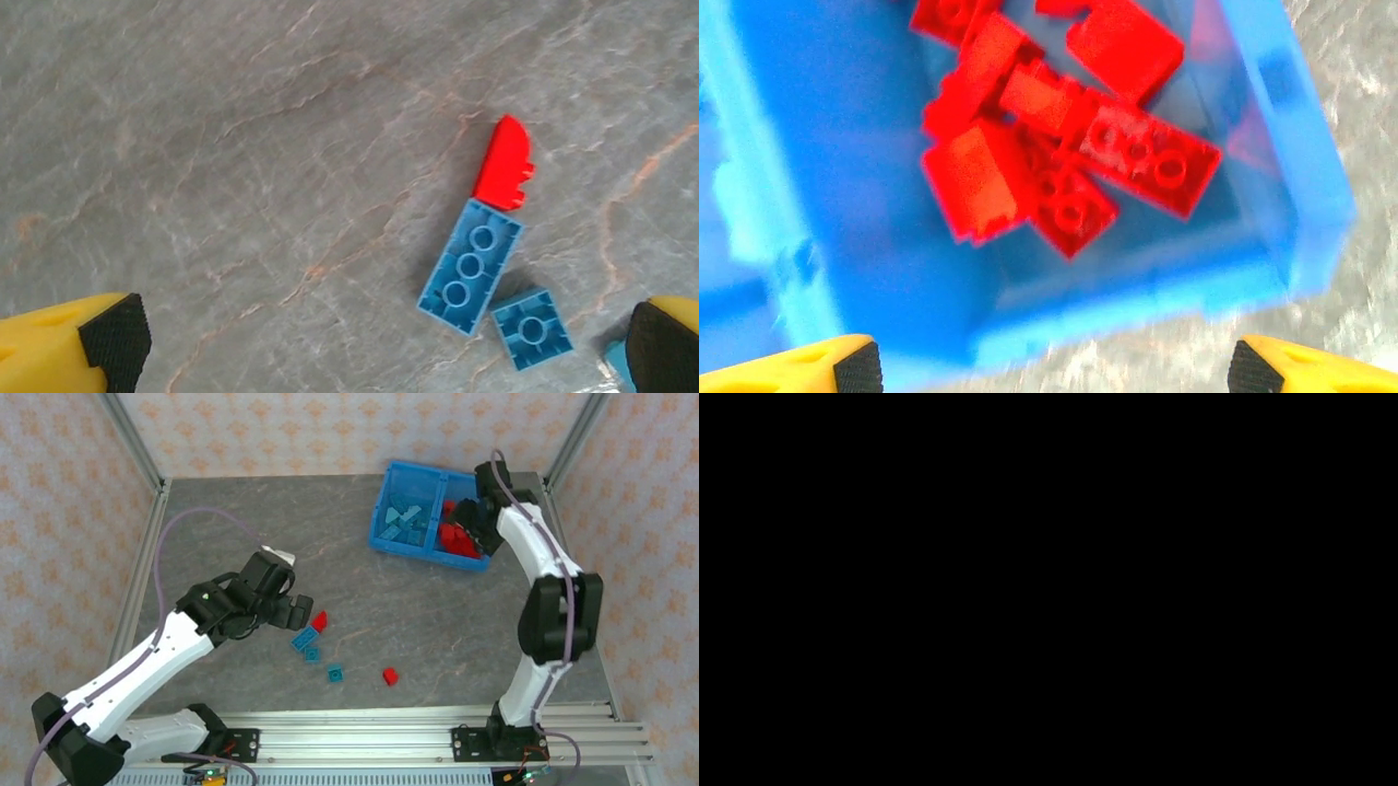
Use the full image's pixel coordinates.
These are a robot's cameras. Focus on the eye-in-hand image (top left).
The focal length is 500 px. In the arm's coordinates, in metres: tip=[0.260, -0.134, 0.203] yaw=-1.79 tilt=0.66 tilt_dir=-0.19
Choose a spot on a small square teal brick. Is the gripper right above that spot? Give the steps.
Small square teal brick: pixel (531, 327)
Where the gripper would land: (401, 266)
Gap right in the picture ≈ 0.067 m
Gap up in the picture ≈ -0.030 m
Picture right, in the arm's axes = (cos(yaw), sin(yaw)) = (cos(-1.79), sin(-1.79)) = (-0.217, -0.976)
Picture up, in the arm's axes = (-sin(yaw), cos(yaw)) = (0.976, -0.217)
Move = gap right × picture right + gap up × picture up = 0.067 × (-0.217, -0.976) + (-0.030) × (0.976, -0.217) = (-0.044, -0.059) m
New position = tip + move = (0.260, -0.134) + (-0.044, -0.059) = (0.216, -0.193) m
Length of the move = √((-0.044)² + (-0.059)²) = 0.074 m
Lined up (within 0.02 m)? 0.074 ≥ 0.02, so no
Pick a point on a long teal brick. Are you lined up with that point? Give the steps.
Long teal brick: pixel (470, 266)
Where the gripper would land: (401, 266)
Gap right in the picture ≈ 0.038 m
Gap up in the picture ≈ 0.001 m
Picture right, in the arm's axes = (cos(yaw), sin(yaw)) = (cos(-1.79), sin(-1.79)) = (-0.217, -0.976)
Picture up, in the arm's axes = (-sin(yaw), cos(yaw)) = (0.976, -0.217)
Move = gap right × picture right + gap up × picture up = 0.038 × (-0.217, -0.976) + 0.001 × (0.976, -0.217) = (-0.007, -0.037) m
New position = tip + move = (0.260, -0.134) + (-0.007, -0.037) = (0.253, -0.171) m
Length of the move = √((-0.007)² + (-0.037)²) = 0.038 m
Lined up (within 0.02 m)? 0.038 ≥ 0.02, so no
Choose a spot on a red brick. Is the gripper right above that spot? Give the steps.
Red brick: pixel (505, 163)
Where the gripper would land: (401, 266)
Gap right in the picture ≈ 0.056 m
Gap up in the picture ≈ 0.053 m
Picture right, in the arm's axes = (cos(yaw), sin(yaw)) = (cos(-1.79), sin(-1.79)) = (-0.217, -0.976)
Picture up, in the arm's axes = (-sin(yaw), cos(yaw)) = (0.976, -0.217)
Move = gap right × picture right + gap up × picture up = 0.056 × (-0.217, -0.976) + 0.053 × (0.976, -0.217) = (0.040, -0.066) m
New position = tip + move = (0.260, -0.134) + (0.040, -0.066) = (0.300, -0.200) m
Length of the move = √(0.040² + (-0.066)²) = 0.077 m
Lined up (within 0.02 m)? 0.077 ≥ 0.02, so no
